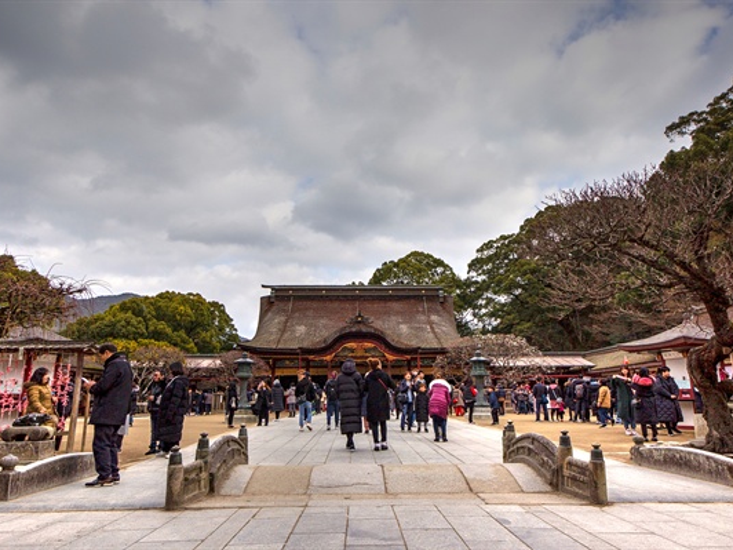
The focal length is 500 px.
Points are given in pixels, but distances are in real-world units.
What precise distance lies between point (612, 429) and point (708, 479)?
8.42 meters

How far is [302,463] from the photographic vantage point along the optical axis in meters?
7.34

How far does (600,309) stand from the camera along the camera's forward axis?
34510 millimetres

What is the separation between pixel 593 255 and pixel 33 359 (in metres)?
13.5

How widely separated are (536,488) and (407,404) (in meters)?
6.96

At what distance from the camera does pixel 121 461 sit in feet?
28.7

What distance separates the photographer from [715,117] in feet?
87.8

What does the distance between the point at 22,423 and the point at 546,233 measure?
9726mm

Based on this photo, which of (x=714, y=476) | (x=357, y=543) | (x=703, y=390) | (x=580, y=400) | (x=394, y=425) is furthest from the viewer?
(x=580, y=400)

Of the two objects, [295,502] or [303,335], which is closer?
[295,502]

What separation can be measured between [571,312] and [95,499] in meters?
34.5

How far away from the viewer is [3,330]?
8.25 m

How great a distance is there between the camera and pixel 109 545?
3.91 meters

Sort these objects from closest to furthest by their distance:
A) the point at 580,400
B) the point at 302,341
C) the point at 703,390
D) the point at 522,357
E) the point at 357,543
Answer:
the point at 357,543, the point at 703,390, the point at 580,400, the point at 522,357, the point at 302,341

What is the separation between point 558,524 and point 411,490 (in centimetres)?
184

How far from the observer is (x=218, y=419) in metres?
20.8

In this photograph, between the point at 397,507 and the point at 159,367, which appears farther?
the point at 159,367

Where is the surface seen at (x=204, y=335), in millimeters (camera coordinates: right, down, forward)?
(-13180, 4955, 41436)

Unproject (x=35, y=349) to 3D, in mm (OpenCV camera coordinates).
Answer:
(-7063, 1590, 10930)

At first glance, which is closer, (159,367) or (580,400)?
(580,400)

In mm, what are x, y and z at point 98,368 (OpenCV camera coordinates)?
(-14543, 5098, 27748)

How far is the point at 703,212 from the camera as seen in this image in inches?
379

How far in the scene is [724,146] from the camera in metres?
22.5
